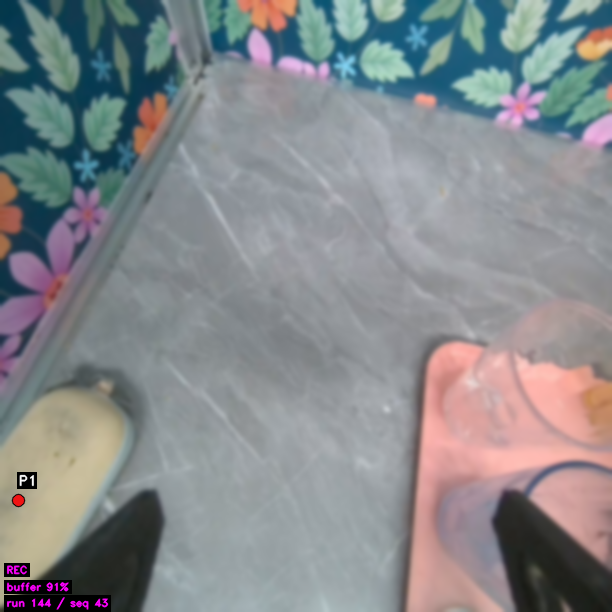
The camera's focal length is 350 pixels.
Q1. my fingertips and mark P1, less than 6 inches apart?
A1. No.

